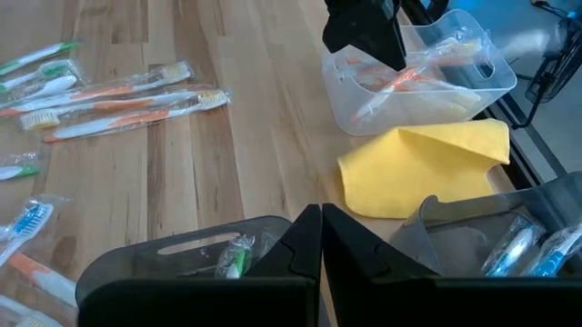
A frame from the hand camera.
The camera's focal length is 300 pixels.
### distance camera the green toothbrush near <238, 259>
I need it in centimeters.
Roughly 20.0 centimeters.

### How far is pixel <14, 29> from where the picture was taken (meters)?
It's roughly 0.356 meters from the lens.

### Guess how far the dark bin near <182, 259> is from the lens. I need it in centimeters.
Its depth is about 20.7 centimeters.

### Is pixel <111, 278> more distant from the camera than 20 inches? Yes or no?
No.

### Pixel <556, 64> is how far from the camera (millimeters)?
The camera is 1533 millimeters from pixel <556, 64>.

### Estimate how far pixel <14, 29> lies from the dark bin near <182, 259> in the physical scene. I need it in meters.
I'd say 0.382 meters.

